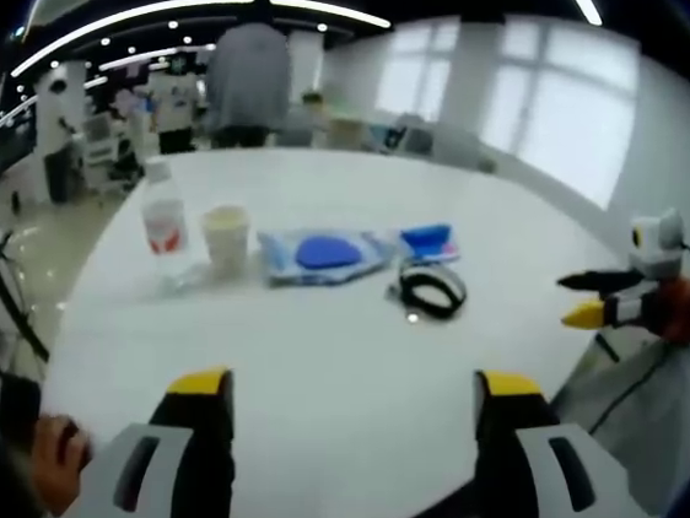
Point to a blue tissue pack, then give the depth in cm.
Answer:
(429, 238), 49.0 cm

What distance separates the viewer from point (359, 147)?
3.085m

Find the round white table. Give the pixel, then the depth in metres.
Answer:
(321, 371), 0.258 metres

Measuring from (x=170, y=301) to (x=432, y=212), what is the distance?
2.149 ft

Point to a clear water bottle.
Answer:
(163, 222)

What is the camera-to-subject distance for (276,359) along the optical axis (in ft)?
0.850

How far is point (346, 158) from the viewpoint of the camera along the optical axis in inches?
41.33

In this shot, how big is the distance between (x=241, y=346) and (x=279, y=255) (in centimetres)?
15.9

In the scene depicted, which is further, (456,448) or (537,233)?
(537,233)

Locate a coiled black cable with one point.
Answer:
[432, 287]

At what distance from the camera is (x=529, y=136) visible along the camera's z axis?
185.2 cm

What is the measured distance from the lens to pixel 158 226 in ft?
0.812

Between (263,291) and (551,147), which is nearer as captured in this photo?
(263,291)

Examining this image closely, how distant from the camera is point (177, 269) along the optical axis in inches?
11.53

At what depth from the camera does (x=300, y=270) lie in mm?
376

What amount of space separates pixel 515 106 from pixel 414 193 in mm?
2311

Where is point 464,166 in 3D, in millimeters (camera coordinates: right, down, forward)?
(817, -644, 1582)

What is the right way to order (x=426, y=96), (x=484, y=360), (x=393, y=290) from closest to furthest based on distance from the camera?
1. (x=484, y=360)
2. (x=393, y=290)
3. (x=426, y=96)

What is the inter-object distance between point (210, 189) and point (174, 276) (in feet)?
1.220

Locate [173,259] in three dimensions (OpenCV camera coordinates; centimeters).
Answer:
(-21.8, -0.1, 28.0)

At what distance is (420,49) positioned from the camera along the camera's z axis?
2.933 meters

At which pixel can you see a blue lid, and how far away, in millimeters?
[325, 254], 414 millimeters

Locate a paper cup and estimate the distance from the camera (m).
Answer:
[226,238], 0.312 m
